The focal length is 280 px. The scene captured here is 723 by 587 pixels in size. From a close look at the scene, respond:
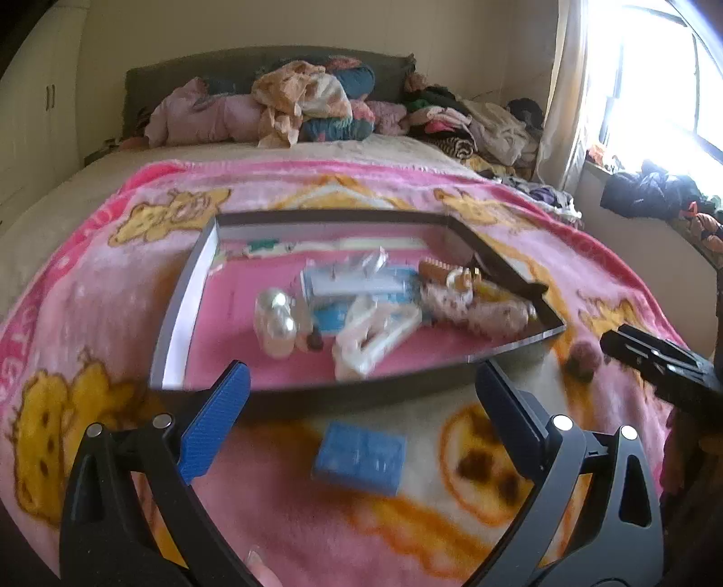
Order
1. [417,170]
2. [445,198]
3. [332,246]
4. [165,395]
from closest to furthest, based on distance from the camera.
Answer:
[165,395], [332,246], [445,198], [417,170]

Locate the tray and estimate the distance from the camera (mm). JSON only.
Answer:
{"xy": [181, 312], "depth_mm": 171}

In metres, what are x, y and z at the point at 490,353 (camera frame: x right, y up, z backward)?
(0.082, -0.042, -0.159)

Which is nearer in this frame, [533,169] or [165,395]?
[165,395]

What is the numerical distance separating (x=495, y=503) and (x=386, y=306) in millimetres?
154

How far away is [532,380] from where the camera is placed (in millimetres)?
186

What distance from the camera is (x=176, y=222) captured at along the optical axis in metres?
0.33

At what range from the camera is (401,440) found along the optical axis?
0.12 metres

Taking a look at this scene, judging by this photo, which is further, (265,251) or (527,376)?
(265,251)

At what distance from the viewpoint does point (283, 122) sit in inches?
35.02

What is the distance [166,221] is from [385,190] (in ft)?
1.28

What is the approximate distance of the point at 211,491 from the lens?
101 mm

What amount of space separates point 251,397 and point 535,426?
121 millimetres

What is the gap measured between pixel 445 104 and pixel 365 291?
5.742ft

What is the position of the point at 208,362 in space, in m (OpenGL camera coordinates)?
(-0.106, -0.053, -0.169)

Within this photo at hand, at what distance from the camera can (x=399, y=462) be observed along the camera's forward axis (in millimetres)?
115

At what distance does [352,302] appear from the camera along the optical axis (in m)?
0.19

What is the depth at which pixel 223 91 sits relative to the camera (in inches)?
48.78
